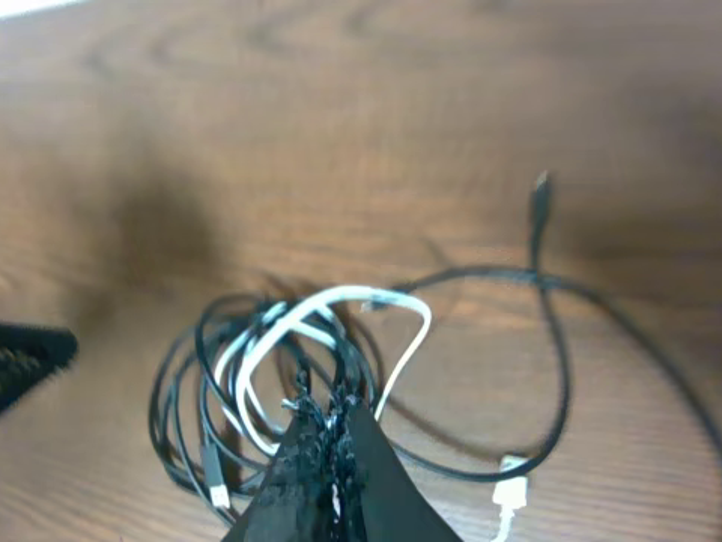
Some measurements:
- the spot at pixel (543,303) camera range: 30 centimeters
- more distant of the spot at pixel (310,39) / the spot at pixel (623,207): the spot at pixel (310,39)
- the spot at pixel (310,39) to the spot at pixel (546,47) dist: 19 centimeters
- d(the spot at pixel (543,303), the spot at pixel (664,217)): 8 centimeters
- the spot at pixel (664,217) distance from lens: 30 centimeters
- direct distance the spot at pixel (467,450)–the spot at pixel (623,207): 17 centimeters
